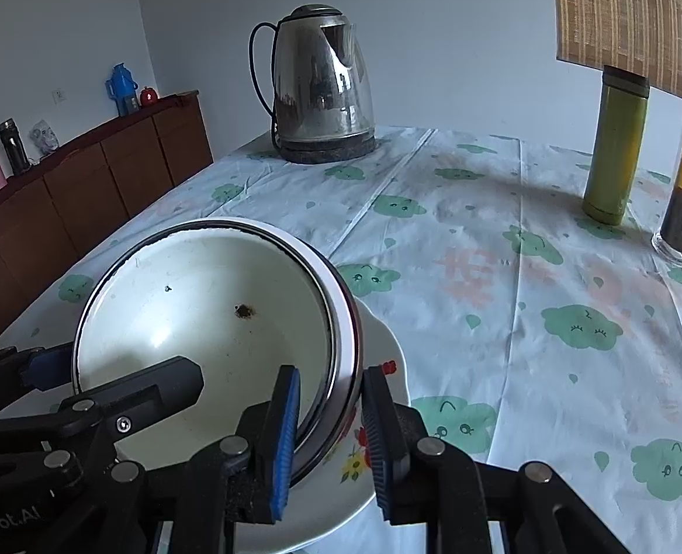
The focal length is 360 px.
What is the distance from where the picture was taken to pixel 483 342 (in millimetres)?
233

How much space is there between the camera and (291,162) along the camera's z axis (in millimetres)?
541

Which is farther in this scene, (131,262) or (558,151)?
(558,151)

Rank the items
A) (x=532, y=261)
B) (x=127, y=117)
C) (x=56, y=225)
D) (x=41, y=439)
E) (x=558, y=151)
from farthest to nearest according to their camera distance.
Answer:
(x=127, y=117)
(x=56, y=225)
(x=558, y=151)
(x=532, y=261)
(x=41, y=439)

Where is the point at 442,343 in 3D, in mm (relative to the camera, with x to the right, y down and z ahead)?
(69, 45, 236)

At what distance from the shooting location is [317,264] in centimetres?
14.0

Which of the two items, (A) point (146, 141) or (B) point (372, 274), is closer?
(B) point (372, 274)

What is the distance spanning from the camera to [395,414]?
9.2cm

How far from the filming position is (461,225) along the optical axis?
0.35 meters

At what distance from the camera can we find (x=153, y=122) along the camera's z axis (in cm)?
182.0

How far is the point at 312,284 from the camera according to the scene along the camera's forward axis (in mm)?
139

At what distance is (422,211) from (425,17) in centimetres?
147.8

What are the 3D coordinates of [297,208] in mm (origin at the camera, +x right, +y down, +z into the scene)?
(-50, -80, 412)

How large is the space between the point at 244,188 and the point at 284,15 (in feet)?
5.46

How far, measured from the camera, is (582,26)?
102.5 centimetres

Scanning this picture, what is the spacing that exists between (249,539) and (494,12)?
5.892 ft

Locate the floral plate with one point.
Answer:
(381, 366)
